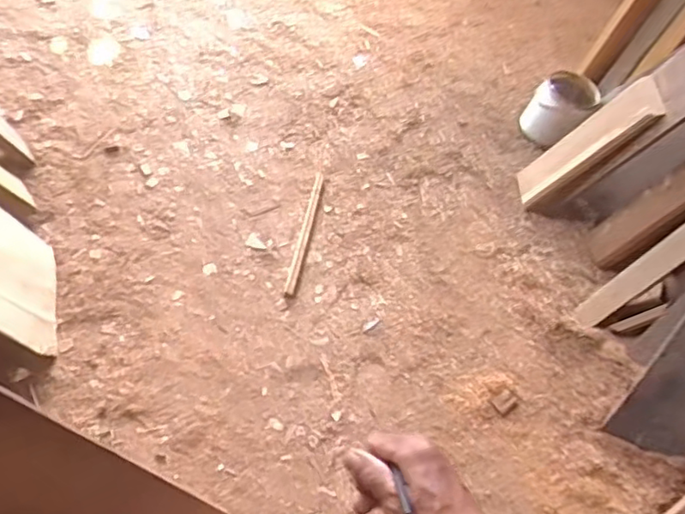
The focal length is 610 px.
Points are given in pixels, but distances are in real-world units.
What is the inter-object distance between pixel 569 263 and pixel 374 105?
785 millimetres

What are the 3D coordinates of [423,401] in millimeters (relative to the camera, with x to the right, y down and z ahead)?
(204, 368, 1576)

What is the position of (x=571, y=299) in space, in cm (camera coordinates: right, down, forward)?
(62.4, 11.5, 172.2)

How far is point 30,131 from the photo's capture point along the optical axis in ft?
5.78

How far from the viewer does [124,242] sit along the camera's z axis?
163.9cm

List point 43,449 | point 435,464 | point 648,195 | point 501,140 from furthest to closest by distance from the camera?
point 501,140
point 648,195
point 435,464
point 43,449

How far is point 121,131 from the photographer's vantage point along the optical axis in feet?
6.05

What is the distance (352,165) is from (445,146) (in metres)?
0.31

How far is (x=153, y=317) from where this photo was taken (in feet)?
5.05

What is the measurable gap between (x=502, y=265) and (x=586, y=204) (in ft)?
0.96

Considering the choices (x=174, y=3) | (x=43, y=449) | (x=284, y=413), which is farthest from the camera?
(x=174, y=3)

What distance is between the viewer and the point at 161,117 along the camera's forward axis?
190.2 centimetres

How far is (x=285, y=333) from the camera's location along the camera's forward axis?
1600 mm

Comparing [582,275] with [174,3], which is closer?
[582,275]

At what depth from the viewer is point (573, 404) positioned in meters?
1.57

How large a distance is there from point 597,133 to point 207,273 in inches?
42.25

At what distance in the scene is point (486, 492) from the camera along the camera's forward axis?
1.49 meters

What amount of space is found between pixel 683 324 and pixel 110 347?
1.34 m

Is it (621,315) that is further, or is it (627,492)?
(621,315)

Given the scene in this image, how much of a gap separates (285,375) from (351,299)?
293 mm

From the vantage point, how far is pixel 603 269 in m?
1.75

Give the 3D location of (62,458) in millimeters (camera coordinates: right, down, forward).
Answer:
(-219, 158, 459)

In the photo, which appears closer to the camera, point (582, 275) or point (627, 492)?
point (627, 492)
